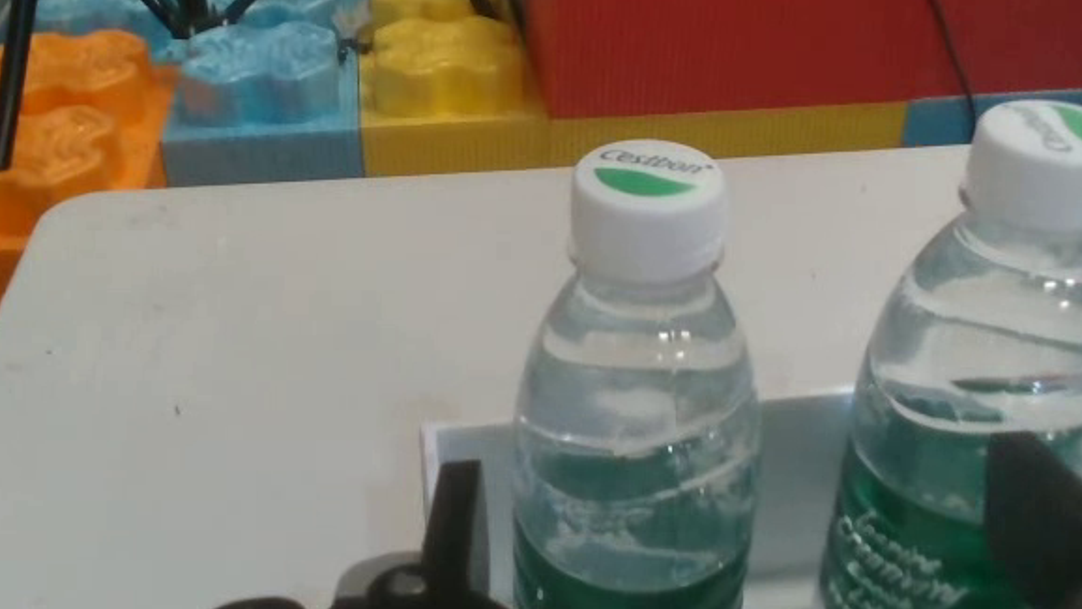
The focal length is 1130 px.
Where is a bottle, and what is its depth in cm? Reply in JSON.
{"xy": [635, 401], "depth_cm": 24.2}
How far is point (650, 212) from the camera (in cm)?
22.3
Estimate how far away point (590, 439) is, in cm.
24.6
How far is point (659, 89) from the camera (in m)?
0.899
